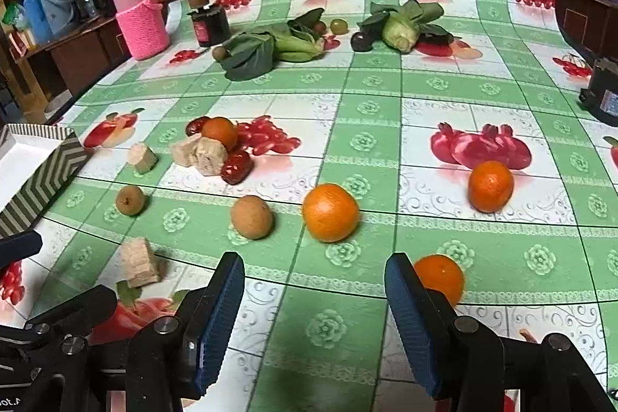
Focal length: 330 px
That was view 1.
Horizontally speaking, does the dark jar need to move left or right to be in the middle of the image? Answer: right
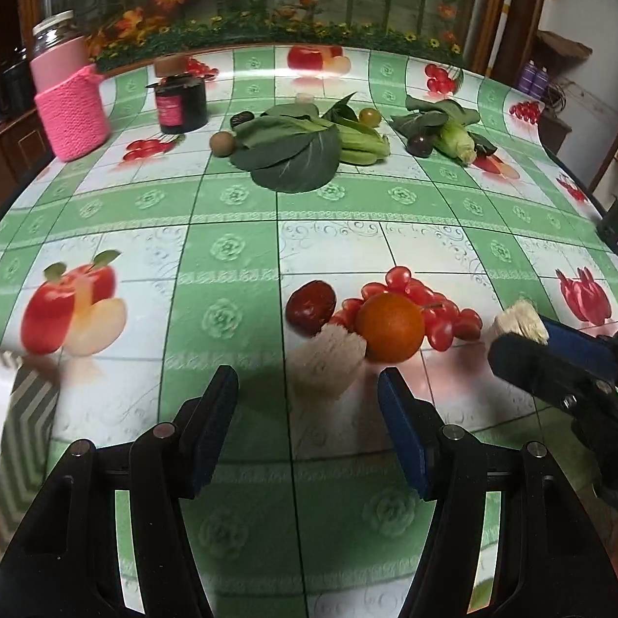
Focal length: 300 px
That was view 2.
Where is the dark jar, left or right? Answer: left
